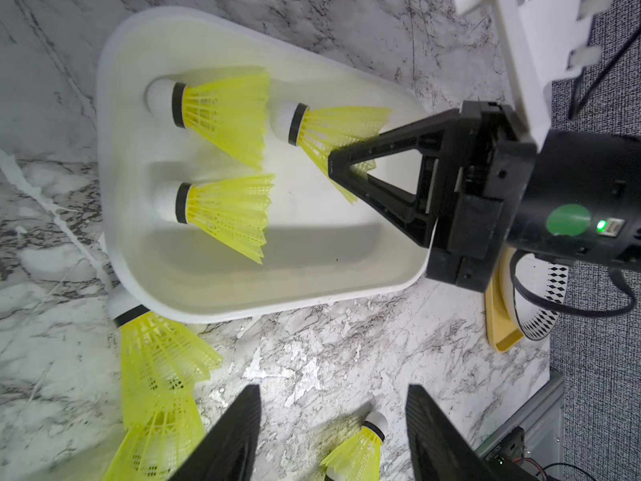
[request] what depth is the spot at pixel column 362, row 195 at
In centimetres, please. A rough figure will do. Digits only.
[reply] 16
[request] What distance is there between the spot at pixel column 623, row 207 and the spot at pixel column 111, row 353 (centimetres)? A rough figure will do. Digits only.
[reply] 29
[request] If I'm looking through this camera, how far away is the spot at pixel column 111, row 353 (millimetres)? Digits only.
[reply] 187
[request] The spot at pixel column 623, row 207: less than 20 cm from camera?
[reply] Yes
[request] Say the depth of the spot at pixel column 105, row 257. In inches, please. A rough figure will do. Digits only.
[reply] 7
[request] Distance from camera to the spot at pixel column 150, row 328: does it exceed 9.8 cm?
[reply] Yes
